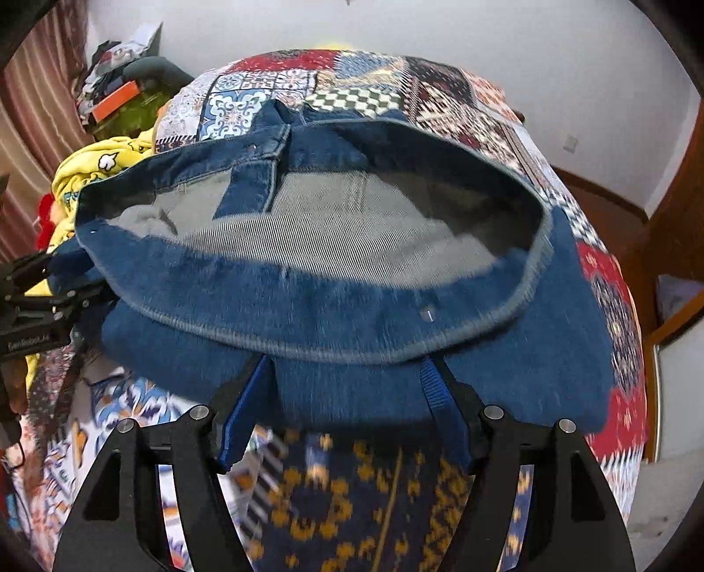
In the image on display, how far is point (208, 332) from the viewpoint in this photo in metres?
0.11

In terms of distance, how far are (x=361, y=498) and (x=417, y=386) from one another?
0.212 feet

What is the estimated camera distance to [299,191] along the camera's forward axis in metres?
0.18

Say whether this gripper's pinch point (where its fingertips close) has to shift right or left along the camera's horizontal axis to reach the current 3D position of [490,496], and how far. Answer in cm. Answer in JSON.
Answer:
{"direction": "right", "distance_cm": 3.2}

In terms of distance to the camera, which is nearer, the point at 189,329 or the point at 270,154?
the point at 189,329

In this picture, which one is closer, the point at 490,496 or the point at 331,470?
the point at 490,496

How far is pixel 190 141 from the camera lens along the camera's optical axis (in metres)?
0.39

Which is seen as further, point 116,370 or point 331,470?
point 116,370

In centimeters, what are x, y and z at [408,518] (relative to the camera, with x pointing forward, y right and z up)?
(9.8, 3.2, -11.4)

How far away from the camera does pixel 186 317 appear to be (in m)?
0.11

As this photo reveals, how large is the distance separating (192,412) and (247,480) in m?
0.07

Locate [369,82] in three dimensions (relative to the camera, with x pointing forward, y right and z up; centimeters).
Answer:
(32.4, 3.9, 32.1)

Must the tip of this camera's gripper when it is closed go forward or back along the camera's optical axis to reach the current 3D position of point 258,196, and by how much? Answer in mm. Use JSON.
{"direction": "forward", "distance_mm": 50}

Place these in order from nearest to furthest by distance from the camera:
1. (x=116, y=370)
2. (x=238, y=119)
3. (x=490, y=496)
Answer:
(x=490, y=496)
(x=116, y=370)
(x=238, y=119)

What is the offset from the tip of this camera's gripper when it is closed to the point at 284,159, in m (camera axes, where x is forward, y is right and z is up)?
(0.061, -0.048, 0.140)

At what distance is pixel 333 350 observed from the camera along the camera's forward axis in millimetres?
112

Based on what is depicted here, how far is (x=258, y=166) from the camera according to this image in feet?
0.61

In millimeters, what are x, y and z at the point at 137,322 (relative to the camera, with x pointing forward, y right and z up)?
(115, -112, -17)

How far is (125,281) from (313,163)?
0.505ft

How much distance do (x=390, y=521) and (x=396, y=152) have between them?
0.22 meters

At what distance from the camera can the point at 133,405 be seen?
0.406ft

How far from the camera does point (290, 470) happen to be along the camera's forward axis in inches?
4.36

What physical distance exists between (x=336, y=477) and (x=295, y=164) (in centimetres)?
20.8

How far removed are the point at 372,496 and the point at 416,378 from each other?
0.07m

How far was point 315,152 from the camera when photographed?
0.19 metres

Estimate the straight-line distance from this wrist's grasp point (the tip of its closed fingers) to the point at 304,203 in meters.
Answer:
0.11

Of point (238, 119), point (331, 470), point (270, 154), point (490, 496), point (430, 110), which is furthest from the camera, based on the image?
point (238, 119)
